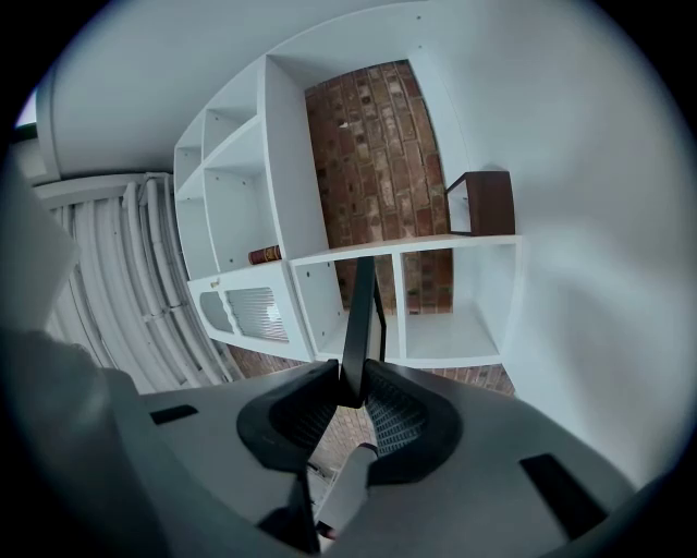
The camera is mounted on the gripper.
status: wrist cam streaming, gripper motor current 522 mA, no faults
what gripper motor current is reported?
The reported gripper motor current is 522 mA.
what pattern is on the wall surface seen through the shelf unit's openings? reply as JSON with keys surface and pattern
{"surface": "wall behind shelf unit", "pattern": "reddish-brown brick"}
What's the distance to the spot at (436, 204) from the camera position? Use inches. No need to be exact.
approx. 20 inches
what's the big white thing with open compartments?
It's a white shelving unit.
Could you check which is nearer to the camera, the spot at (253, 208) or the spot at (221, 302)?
the spot at (221, 302)
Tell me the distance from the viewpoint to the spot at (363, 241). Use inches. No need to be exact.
approx. 24 inches
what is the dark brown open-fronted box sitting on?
The brown box is on top of the lower section of the white shelf unit, at its right end.
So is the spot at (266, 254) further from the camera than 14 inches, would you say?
yes
